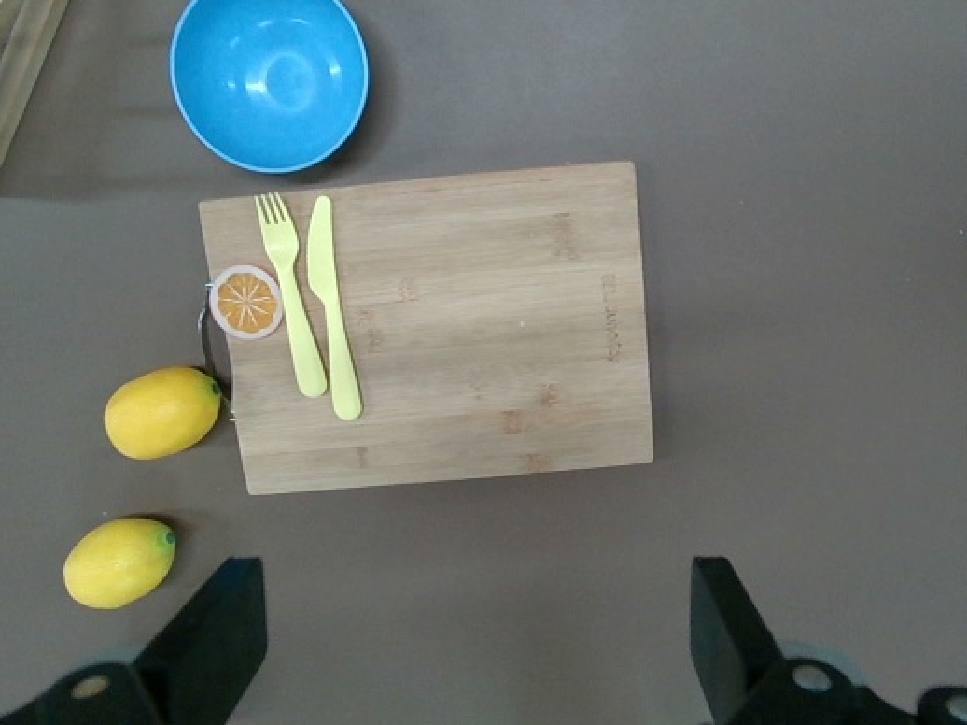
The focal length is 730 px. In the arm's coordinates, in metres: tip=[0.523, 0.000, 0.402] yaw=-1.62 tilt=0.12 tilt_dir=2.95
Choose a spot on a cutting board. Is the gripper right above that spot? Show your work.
Cutting board: at (491, 286)
Spot straight below the gripper: (519, 274)
Gap right in the image ~ -0.022 m
Gap up in the image ~ -0.008 m
Image right, in the arm's axes = (cos(yaw), sin(yaw)) = (cos(-1.62), sin(-1.62)) = (-0.049, -0.999)
Image up, in the arm's axes = (-sin(yaw), cos(yaw)) = (0.999, -0.049)
Move = gap right * image right + gap up * image up = -0.022 * (-0.049, -0.999) + (-0.008) * (0.999, -0.049) = (-0.007, 0.022) m
New position = tip + move = (0.523, 0.000) + (-0.007, 0.022) = (0.516, 0.022) m
Length of the move = sqrt((-0.007)**2 + 0.022**2) = 0.023 m
Lined up (within 0.02 m)? 0.023 >= 0.02, so no
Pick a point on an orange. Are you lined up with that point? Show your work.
Orange: at (243, 299)
Spot straight below the gripper: (519, 274)
Gap right in the image ~ -0.213 m
Gap up in the image ~ -0.013 m
Image right, in the arm's axes = (cos(yaw), sin(yaw)) = (cos(-1.62), sin(-1.62)) = (-0.049, -0.999)
Image up, in the arm's axes = (-sin(yaw), cos(yaw)) = (0.999, -0.049)
Move = gap right * image right + gap up * image up = -0.213 * (-0.049, -0.999) + (-0.013) * (0.999, -0.049) = (-0.003, 0.213) m
New position = tip + move = (0.523, 0.000) + (-0.003, 0.213) = (0.520, 0.213) m
Length of the move = sqrt((-0.003)**2 + 0.213**2) = 0.213 m
Lined up (within 0.02 m)? 0.213 >= 0.02, so no
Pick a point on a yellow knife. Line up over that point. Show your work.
Yellow knife: at (322, 249)
Spot straight below the gripper: (519, 274)
Gap right in the image ~ -0.149 m
Gap up in the image ~ 0.024 m
Image right, in the arm's axes = (cos(yaw), sin(yaw)) = (cos(-1.62), sin(-1.62)) = (-0.049, -0.999)
Image up, in the arm's axes = (-sin(yaw), cos(yaw)) = (0.999, -0.049)
Move = gap right * image right + gap up * image up = -0.149 * (-0.049, -0.999) + 0.024 * (0.999, -0.049) = (0.031, 0.148) m
New position = tip + move = (0.523, 0.000) + (0.031, 0.148) = (0.554, 0.148) m
Length of the move = sqrt(0.031**2 + 0.148**2) = 0.151 m
Lined up before the move (within 0.02 m)? 0.151 >= 0.02, so no
